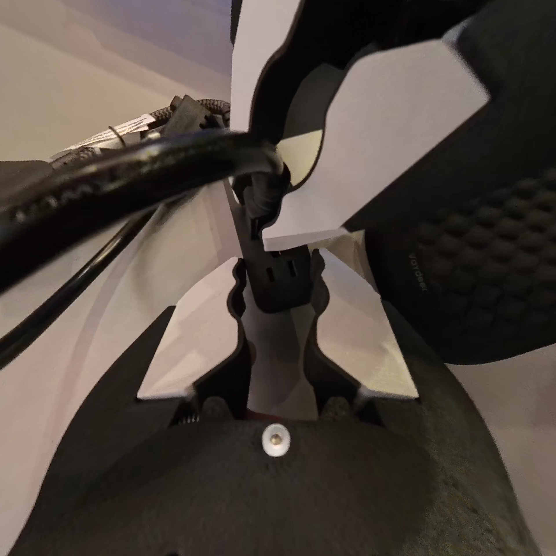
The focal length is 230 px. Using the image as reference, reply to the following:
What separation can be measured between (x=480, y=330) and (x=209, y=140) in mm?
174

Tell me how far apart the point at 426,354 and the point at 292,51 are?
0.09 metres

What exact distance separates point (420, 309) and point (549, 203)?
0.12 meters

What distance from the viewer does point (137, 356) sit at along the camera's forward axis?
71 mm

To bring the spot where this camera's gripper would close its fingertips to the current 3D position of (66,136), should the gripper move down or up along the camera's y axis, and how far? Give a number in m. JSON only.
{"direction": "up", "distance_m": 0.089}

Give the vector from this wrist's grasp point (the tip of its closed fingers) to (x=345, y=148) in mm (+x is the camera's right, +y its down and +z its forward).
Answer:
(17, -22, -83)

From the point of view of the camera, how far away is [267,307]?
13.0cm

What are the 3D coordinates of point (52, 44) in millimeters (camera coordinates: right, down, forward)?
(-169, -175, 175)

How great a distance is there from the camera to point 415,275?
14.3 cm

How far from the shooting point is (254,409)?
143 millimetres

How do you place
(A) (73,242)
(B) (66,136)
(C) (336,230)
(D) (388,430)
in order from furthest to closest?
(B) (66,136)
(C) (336,230)
(D) (388,430)
(A) (73,242)

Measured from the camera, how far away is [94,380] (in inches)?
5.56

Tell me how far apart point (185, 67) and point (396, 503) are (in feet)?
0.85

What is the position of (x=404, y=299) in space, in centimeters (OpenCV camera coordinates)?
(7.8, 1.4, 14.4)

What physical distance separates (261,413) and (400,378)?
10.5 cm

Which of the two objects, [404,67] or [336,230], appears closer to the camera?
[404,67]

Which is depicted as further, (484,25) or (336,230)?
(336,230)

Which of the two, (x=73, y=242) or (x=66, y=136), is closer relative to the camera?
(x=73, y=242)

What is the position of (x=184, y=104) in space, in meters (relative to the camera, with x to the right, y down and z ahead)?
(-0.056, -0.105, 0.141)

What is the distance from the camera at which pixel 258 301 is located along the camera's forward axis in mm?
131

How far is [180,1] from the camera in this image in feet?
0.61

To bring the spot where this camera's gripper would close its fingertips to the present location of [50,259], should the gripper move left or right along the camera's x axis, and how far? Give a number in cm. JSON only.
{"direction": "left", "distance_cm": 3.3}

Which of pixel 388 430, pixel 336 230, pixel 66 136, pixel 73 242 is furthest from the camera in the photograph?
pixel 66 136

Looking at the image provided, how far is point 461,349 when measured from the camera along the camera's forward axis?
141 millimetres

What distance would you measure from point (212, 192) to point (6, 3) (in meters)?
0.22

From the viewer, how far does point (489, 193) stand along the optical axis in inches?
5.98

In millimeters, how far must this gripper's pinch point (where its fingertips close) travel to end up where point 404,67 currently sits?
105
